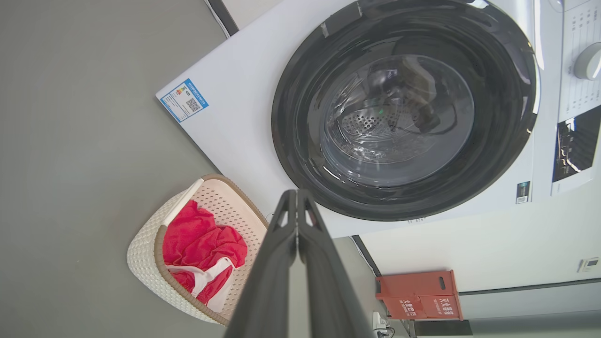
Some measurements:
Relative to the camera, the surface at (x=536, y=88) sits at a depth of 35 cm.
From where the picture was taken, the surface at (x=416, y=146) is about 51 cm away.
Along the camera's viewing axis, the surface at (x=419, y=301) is 145 cm out.
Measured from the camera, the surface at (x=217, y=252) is 50 cm away.
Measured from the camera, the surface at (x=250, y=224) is 57 cm away.
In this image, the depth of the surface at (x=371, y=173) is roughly 56 cm.
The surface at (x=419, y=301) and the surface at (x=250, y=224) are 147 cm apart.
